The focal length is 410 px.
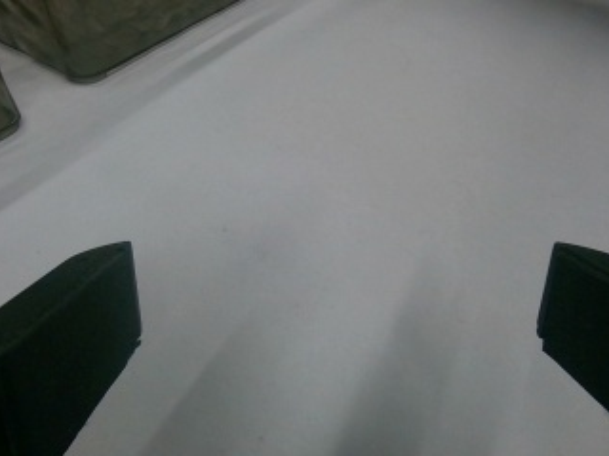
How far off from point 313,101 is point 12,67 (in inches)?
5.73

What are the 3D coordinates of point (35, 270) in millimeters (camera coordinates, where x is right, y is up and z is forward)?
(-88, -14, 133)

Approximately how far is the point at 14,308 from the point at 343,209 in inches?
4.84

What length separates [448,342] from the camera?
138 millimetres

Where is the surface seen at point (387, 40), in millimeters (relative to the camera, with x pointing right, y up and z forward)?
(52, 119, 261)

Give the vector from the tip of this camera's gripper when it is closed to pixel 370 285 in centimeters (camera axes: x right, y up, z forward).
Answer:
(1.5, -1.3, 3.3)

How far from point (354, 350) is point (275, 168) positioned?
0.276ft

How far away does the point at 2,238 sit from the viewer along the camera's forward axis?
13.8 cm

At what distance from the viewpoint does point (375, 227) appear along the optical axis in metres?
0.164

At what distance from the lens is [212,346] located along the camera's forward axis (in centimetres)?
12.6

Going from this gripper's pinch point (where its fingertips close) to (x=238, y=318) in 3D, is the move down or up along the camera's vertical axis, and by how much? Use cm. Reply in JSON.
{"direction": "down", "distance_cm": 2.2}

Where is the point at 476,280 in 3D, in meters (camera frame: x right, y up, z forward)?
(0.065, -0.020, 0.155)

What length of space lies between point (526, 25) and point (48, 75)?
31.8cm

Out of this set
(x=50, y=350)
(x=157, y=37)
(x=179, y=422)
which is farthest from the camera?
(x=157, y=37)

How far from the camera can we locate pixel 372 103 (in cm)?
21.7

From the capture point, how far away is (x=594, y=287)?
73mm

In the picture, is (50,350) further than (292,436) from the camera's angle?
No

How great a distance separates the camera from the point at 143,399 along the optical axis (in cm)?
11.4

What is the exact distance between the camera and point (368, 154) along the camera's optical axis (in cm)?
19.1

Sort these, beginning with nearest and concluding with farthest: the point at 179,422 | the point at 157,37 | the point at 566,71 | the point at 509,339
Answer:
the point at 179,422 < the point at 509,339 < the point at 157,37 < the point at 566,71

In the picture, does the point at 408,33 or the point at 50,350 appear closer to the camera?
the point at 50,350

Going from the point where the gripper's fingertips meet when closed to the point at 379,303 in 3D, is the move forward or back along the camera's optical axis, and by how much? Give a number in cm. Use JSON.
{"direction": "forward", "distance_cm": 3.0}

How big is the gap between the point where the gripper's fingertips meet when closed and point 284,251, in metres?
0.041

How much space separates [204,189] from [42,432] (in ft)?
0.372

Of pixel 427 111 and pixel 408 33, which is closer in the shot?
pixel 427 111

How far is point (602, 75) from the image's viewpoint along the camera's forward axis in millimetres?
272

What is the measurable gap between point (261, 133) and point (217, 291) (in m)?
0.083
